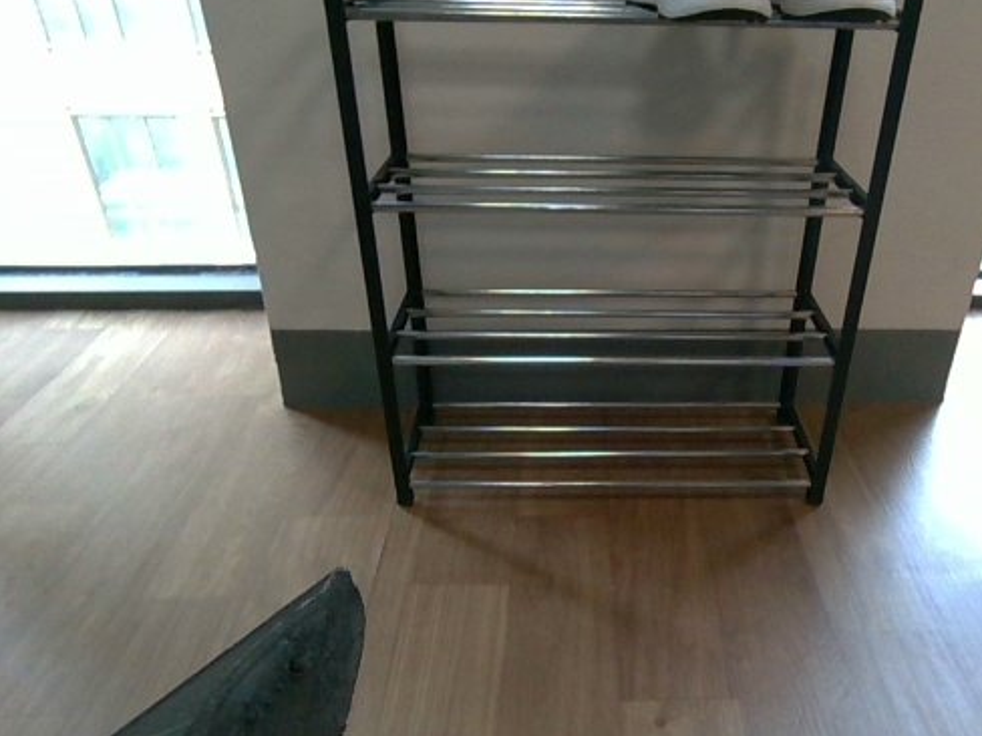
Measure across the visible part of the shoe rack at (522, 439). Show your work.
True size: about 52.2 cm
Opposite edges: (357, 220), (878, 220)
Apparent size = 878 - 357 = 521 px
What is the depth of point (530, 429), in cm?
104.4
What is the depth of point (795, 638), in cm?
75.5
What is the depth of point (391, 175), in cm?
88.1
